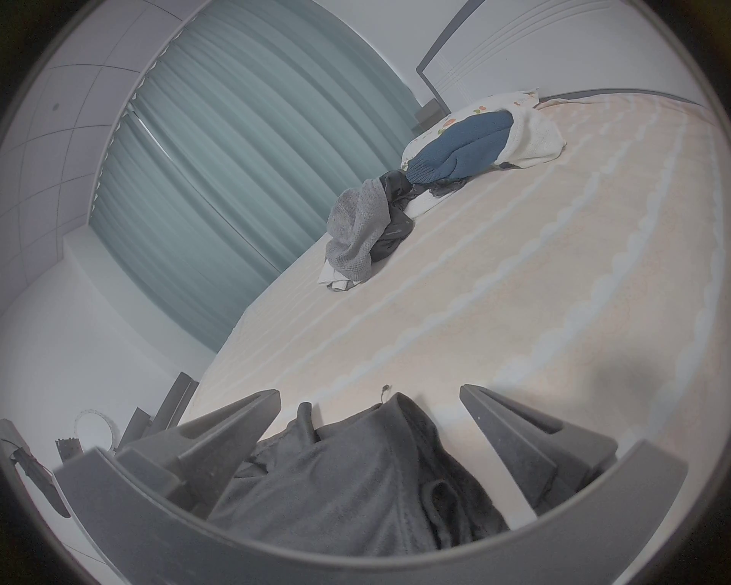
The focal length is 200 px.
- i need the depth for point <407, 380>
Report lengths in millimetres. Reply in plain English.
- Looking through the camera, point <407, 380> is about 147 millimetres away.
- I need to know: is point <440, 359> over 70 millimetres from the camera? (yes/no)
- Yes
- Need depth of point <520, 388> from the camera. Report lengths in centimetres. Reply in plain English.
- The range from the camera to point <520, 388> is 8.9 centimetres.
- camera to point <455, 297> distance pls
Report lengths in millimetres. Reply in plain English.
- Point <455, 297> is at a depth of 171 millimetres.
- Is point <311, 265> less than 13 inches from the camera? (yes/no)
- No
